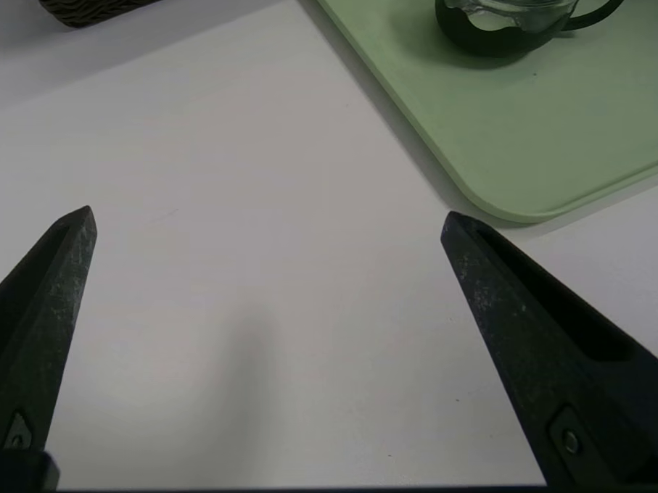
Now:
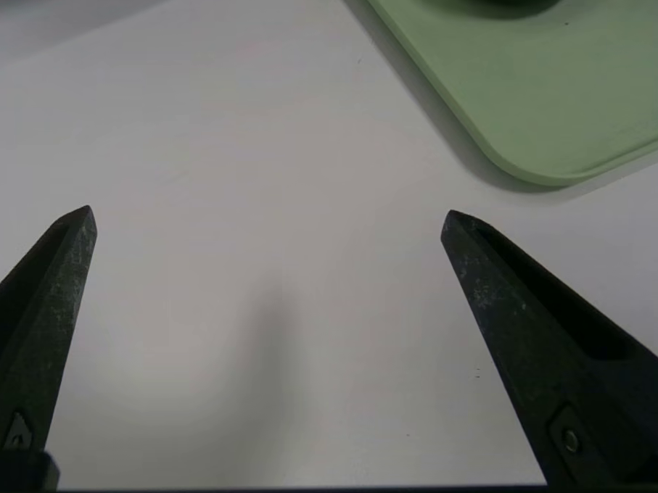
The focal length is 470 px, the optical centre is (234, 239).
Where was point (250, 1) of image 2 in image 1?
[246, 47]
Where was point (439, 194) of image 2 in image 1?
[419, 229]
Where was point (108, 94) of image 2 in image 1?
[112, 131]
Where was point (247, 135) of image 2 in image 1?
[242, 172]
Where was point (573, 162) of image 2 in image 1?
[542, 201]
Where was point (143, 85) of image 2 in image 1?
[145, 123]
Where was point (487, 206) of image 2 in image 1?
hidden
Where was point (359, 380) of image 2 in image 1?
[345, 403]
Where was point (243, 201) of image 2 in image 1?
[238, 234]
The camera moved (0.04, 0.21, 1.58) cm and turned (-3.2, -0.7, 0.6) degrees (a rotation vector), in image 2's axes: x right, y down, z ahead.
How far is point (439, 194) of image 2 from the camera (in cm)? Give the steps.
In image 1: (419, 229)
Lens distortion: small
Corrected for the turn = (419, 229) rotated by (3.2, 0.7, -0.6) degrees = (426, 201)
Parallax in x = 426 - 439 = -13 px
Pixels from centre = 426 - 234 = 192 px
Depth = (focal length × move right - pixels from centre × move ahead) / parallax = (470 × 0.04 - 192 × 1.58) / (-13) = (18.8 - 303.36) / (-13) = -284.56 / (-13) = 21.9 cm
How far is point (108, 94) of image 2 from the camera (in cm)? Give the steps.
In image 1: (112, 131)
Lens distortion: small
Corrected for the turn = (112, 131) rotated by (3.2, 0.7, -0.6) degrees = (115, 105)
Parallax in y = 105 - 94 = 11 px
Pixels from centre = 105 - 239 = -134 px
Depth = (focal length × move down - pixels from centre × move ahead) / parallax = (470 × 0.21 - (-134) × 1.58) / 11 = (98.7 - (-211.72)) / 11 = 310.42 / 11 = 28.2 cm
